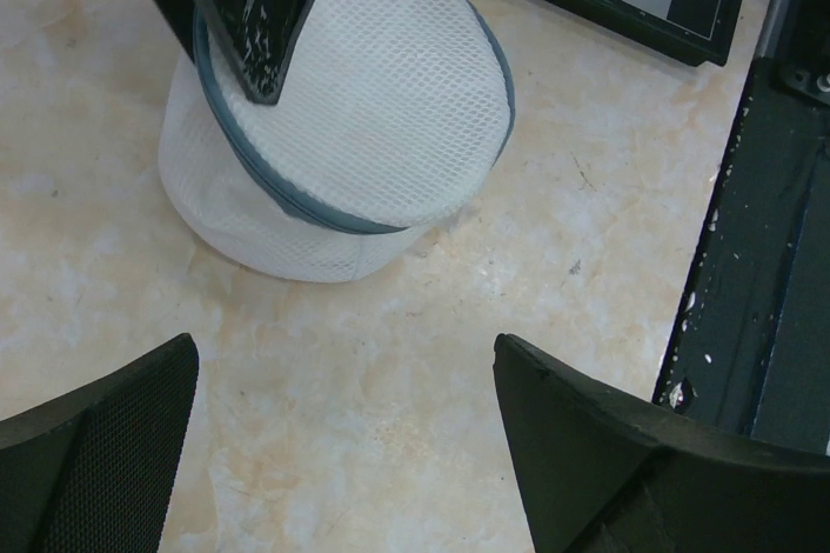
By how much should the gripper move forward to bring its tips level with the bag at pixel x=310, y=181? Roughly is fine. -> It's 4 inches.
